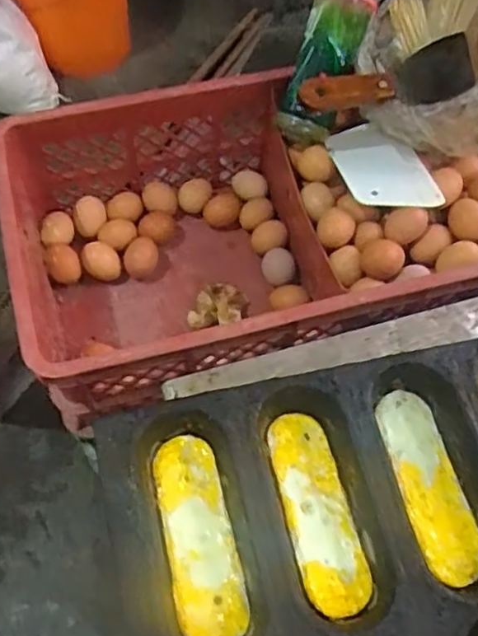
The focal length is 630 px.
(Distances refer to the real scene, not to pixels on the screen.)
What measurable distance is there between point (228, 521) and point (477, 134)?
1.604 feet

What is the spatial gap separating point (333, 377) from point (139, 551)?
0.201m

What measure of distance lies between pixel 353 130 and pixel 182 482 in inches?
19.08

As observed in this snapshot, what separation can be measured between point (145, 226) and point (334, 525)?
0.490m

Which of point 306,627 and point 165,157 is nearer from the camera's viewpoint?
point 306,627

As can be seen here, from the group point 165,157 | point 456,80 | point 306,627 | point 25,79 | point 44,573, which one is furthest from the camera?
point 25,79

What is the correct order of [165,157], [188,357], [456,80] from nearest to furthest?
[188,357], [456,80], [165,157]

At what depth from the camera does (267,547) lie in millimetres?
459

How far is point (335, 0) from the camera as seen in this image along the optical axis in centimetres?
73.3

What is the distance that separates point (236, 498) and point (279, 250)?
16.20 inches

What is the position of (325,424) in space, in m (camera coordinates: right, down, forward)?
(0.073, 0.090, 0.531)

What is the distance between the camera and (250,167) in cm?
91.2

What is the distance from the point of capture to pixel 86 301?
82.2 centimetres

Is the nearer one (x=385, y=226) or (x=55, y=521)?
(x=385, y=226)

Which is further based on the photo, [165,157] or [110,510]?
[165,157]

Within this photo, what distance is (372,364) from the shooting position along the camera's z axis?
0.524 m

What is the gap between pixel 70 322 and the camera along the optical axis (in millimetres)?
823

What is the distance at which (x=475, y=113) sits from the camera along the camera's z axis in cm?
66.4

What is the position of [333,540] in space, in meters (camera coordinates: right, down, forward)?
(0.073, 0.173, 0.482)

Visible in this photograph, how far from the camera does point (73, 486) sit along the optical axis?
1.290 meters

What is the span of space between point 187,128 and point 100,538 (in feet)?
2.585

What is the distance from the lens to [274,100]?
2.650 feet

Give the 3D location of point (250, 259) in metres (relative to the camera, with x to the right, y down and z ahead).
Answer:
(0.016, -0.077, 0.840)
